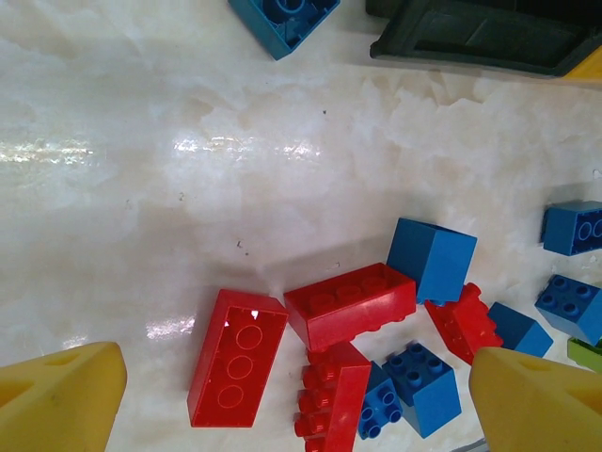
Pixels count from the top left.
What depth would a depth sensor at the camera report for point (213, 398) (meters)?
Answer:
0.18
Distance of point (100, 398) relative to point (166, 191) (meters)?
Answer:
0.10
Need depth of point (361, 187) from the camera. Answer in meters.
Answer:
0.21
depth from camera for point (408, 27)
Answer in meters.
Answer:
0.15
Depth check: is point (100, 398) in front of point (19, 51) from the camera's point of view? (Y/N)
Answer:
Y
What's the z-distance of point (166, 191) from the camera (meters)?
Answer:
0.17
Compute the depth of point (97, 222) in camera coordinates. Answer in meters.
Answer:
0.16
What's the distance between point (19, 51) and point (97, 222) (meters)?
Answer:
0.07
